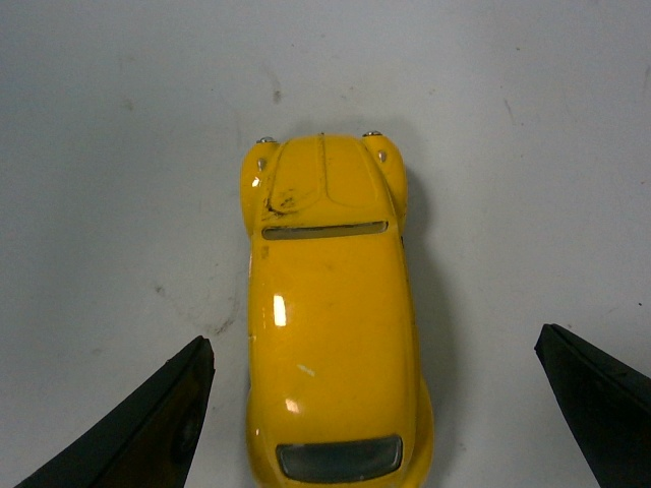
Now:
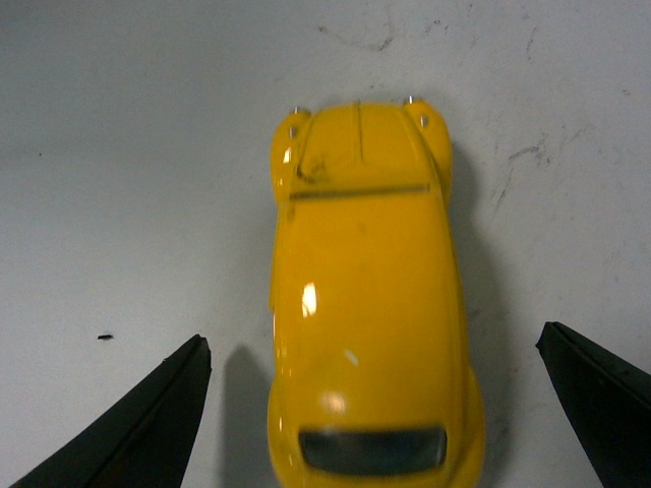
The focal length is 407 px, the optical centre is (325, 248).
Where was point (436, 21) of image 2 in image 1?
hidden
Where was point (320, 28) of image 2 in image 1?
[161, 286]
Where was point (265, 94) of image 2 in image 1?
[76, 373]
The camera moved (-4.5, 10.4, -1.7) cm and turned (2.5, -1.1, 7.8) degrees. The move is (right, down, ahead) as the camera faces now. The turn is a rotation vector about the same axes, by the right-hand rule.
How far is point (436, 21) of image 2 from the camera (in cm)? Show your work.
Match in image 1: hidden, so can't triangulate
Depth by eye: about 14.1 cm
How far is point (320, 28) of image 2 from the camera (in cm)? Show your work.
Match in image 1: (161, 286)
Lens distortion: small
Without the rotation = (161, 286) rotated by (-2.5, 1.1, -7.8) degrees = (177, 325)
Disparity in y = 325 - 28 = 297 px
Pixels from centre = 325 - 248 = 77 px
Depth = (focal length * move down - pixels from centre * move ahead) / disparity = (407 * 10.4 - 77 * (-1.7)) / 297 = (4232.8 - (-130.9)) / 297 = 4363.7 / 297 = 14.7 cm
